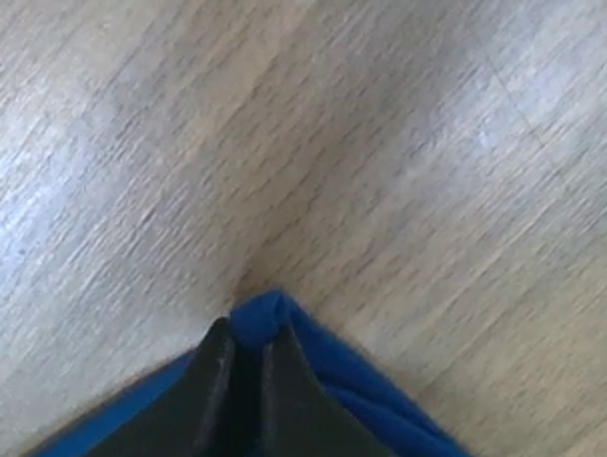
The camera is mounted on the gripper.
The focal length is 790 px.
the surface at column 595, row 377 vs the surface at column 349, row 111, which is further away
The surface at column 595, row 377
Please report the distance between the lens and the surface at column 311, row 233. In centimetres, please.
Approximately 14.8 cm
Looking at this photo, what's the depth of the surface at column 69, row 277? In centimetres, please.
Approximately 15.0 cm
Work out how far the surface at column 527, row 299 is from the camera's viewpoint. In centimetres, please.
Approximately 15.4 cm
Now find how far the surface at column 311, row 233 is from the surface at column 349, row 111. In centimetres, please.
Approximately 2.4 cm
